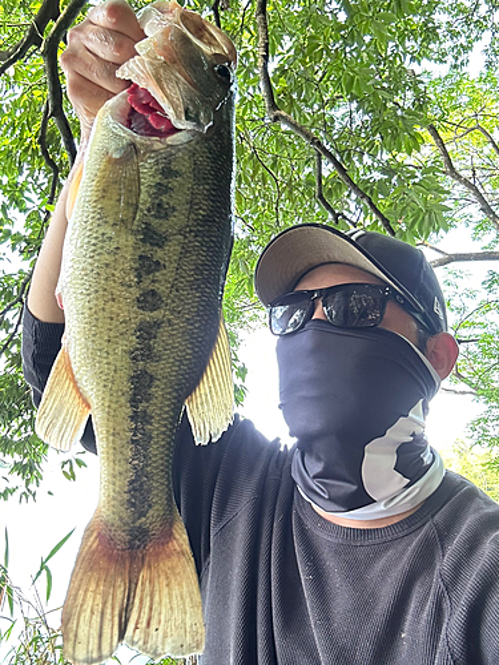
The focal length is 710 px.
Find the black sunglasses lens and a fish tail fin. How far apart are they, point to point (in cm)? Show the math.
Black sunglasses lens: at (355, 307), depth ≈ 69.5 cm
Fish tail fin: at (168, 600), depth ≈ 44.8 cm
Offset in the image plane ≈ 24.7 cm
Depth offset = 69.5 - 44.8 = 24.7 cm
Distance = √(offset in the image plane² + depth offset²) = √(24.7² + 24.7²) = 34.9 cm
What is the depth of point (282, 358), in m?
0.708
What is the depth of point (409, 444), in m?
0.668
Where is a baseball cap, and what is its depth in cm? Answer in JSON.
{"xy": [354, 254], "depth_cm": 69.0}
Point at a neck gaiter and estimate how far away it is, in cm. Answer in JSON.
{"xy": [357, 418], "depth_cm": 66.2}
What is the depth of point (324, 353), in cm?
68.1
